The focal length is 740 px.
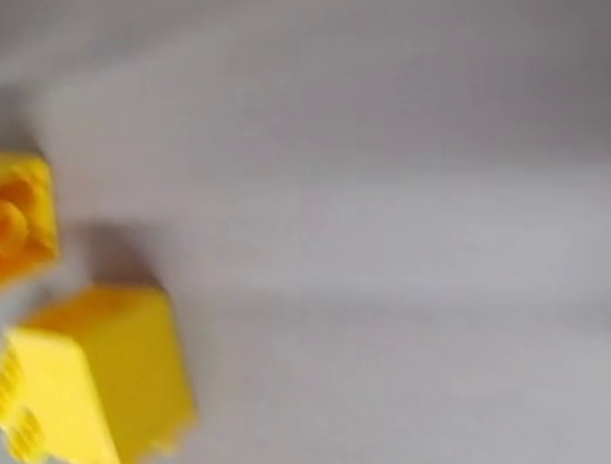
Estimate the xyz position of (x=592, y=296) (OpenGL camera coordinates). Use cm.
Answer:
(5.1, -1.1, -12.5)

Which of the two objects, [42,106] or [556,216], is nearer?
[556,216]

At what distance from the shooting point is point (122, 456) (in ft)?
0.562

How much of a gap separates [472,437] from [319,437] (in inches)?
1.60

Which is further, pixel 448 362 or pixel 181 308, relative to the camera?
pixel 181 308

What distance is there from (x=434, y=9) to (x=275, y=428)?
0.108 metres

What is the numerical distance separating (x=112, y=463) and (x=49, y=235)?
7.0cm

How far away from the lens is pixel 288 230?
159mm

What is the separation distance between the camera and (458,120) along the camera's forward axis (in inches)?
5.12

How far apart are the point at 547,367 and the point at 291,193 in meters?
0.063

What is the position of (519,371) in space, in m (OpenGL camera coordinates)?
(0.042, -0.027, -0.138)

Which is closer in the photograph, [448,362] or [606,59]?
[606,59]

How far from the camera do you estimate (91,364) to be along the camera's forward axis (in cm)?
16.4

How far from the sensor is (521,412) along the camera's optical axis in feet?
0.459

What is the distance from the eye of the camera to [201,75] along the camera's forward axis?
0.159 metres

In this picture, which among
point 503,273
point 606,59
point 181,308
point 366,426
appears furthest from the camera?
point 181,308

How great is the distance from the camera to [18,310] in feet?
0.761

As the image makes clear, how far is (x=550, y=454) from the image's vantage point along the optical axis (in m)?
0.139

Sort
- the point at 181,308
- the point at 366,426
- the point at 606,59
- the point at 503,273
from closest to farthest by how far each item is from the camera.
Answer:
the point at 606,59 → the point at 503,273 → the point at 366,426 → the point at 181,308

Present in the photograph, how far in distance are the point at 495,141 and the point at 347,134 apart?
3.0cm

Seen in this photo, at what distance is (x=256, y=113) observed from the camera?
154mm

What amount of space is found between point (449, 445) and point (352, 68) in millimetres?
82

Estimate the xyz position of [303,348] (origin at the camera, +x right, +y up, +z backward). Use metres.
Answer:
(-0.001, -0.026, -0.166)
